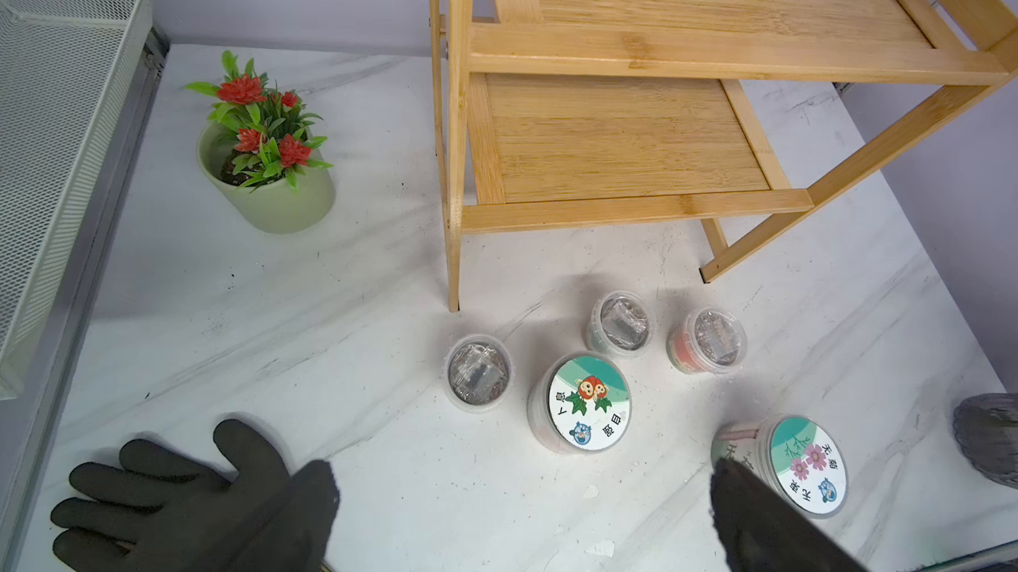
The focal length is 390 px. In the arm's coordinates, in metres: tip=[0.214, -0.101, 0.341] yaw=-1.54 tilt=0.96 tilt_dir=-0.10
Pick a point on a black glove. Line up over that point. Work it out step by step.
Black glove: at (185, 519)
Going straight down, the gripper lands at: (469, 479)
Gap right in the picture ≈ -0.228 m
Gap up in the picture ≈ -0.027 m
Picture right, in the arm's axes = (cos(yaw), sin(yaw)) = (cos(-1.54), sin(-1.54)) = (0.031, -1.000)
Picture up, in the arm's axes = (-sin(yaw), cos(yaw)) = (1.000, 0.031)
Move = gap right × picture right + gap up × picture up = -0.228 × (0.031, -1.000) + (-0.027) × (1.000, 0.031) = (-0.034, 0.227) m
New position = tip + move = (0.214, -0.101) + (-0.034, 0.227) = (0.180, 0.126) m
Distance to move = √((-0.034)² + 0.227²) = 0.230 m
Lined up to begin with (within 0.02 m)? 0.230 ≥ 0.02, so no
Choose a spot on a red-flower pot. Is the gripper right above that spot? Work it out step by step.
Red-flower pot: at (268, 165)
Going straight down, the gripper lands at: (469, 479)
Gap right in the picture ≈ -0.203 m
Gap up in the picture ≈ 0.236 m
Picture right, in the arm's axes = (cos(yaw), sin(yaw)) = (cos(-1.54), sin(-1.54)) = (0.031, -1.000)
Picture up, in the arm's axes = (-sin(yaw), cos(yaw)) = (1.000, 0.031)
Move = gap right × picture right + gap up × picture up = -0.203 × (0.031, -1.000) + 0.236 × (1.000, 0.031) = (0.230, 0.210) m
New position = tip + move = (0.214, -0.101) + (0.230, 0.210) = (0.444, 0.109) m
Distance to move = √(0.230² + 0.210²) = 0.311 m
Lined up (within 0.02 m)? 0.311 ≥ 0.02, so no
